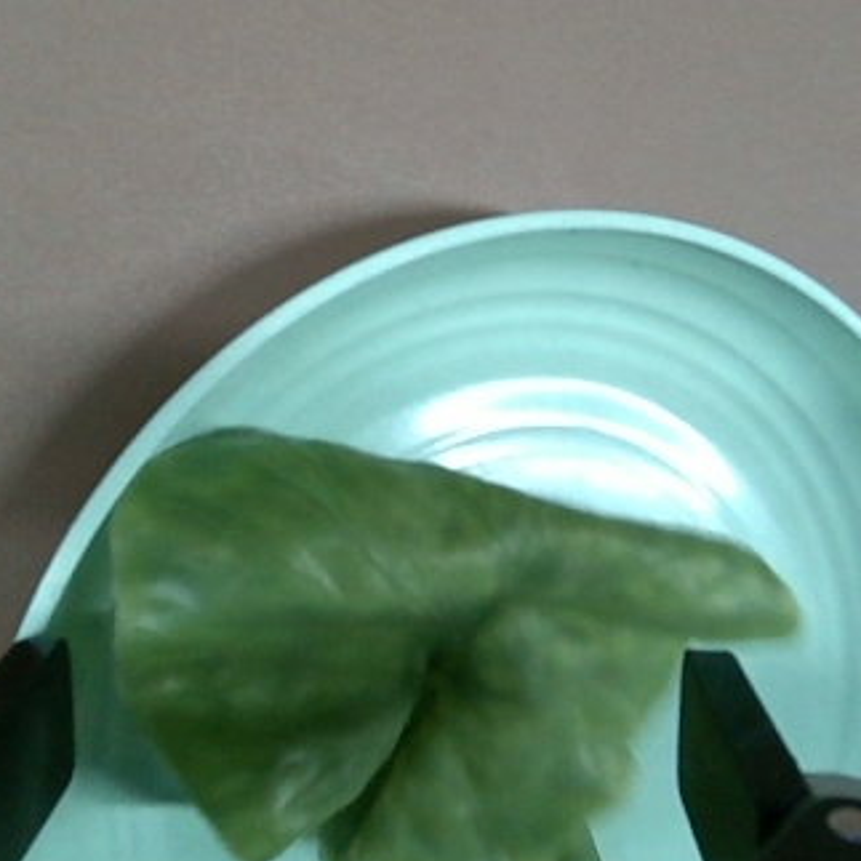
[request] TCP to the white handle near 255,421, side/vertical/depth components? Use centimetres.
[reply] There isn't a white handle in this view.
